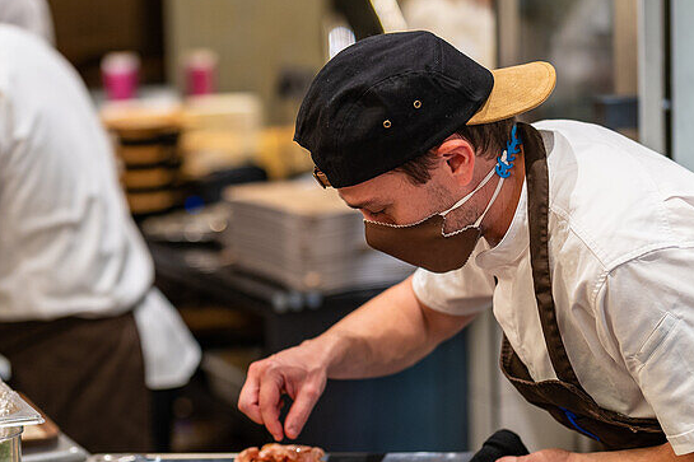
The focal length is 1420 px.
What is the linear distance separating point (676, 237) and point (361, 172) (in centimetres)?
40

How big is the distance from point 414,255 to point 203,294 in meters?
2.60

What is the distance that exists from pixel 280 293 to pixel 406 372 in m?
0.41

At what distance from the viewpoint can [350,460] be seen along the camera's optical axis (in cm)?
221

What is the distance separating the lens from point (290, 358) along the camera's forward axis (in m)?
2.26

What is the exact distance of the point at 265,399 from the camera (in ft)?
7.15

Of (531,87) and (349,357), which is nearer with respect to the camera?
(531,87)

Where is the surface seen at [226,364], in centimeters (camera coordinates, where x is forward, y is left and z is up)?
(428, 37, -41)

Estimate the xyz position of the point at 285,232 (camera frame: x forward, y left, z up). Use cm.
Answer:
(383, 17, 0)

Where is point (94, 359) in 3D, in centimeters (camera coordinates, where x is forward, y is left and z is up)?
(355, 64, -33)

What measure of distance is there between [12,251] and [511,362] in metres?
1.69

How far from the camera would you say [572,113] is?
3.11m

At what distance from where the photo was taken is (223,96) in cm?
770

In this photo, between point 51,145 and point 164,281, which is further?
point 164,281

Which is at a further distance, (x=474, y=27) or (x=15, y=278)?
(x=474, y=27)

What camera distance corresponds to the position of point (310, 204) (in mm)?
3875

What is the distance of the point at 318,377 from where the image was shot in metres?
2.24

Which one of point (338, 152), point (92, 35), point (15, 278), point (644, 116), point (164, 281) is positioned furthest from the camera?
point (92, 35)

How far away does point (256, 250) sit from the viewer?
4.01m

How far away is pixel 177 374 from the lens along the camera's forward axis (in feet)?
12.4

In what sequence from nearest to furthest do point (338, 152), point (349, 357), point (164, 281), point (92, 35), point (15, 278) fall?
point (338, 152) → point (349, 357) → point (15, 278) → point (164, 281) → point (92, 35)

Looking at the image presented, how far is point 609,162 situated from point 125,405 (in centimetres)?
201

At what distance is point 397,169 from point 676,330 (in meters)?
0.40
